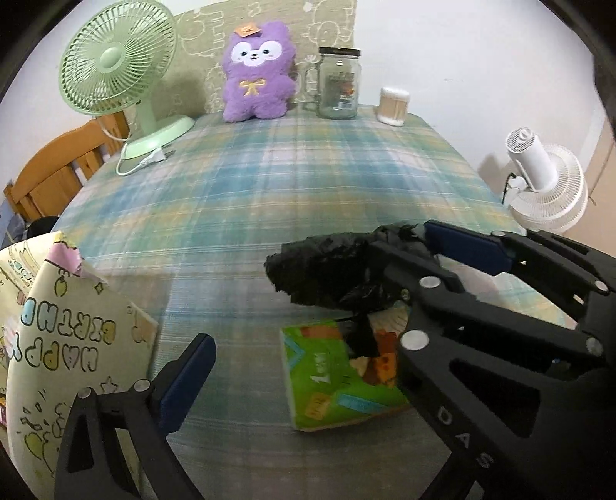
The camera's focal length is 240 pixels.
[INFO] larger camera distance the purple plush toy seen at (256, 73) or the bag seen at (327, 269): The purple plush toy
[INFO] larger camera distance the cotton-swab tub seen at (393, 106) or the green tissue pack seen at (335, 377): The cotton-swab tub
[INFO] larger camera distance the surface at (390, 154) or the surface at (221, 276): The surface at (390, 154)
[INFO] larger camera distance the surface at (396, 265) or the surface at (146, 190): The surface at (146, 190)
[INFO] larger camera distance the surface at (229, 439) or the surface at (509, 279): The surface at (509, 279)
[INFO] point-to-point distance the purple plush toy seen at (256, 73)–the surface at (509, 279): 45.8 centimetres
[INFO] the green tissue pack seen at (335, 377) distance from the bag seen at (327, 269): 5.3 centimetres
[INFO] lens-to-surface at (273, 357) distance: 13.1 centimetres
